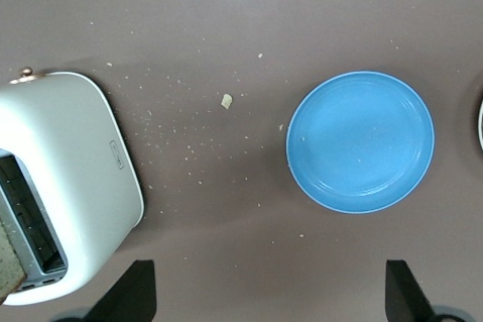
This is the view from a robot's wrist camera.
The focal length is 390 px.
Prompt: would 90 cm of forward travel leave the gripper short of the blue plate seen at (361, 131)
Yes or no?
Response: no

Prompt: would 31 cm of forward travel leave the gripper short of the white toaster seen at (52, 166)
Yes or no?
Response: no

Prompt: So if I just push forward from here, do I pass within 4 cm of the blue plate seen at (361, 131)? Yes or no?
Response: no

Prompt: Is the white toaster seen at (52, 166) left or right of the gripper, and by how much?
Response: left 22.6 cm

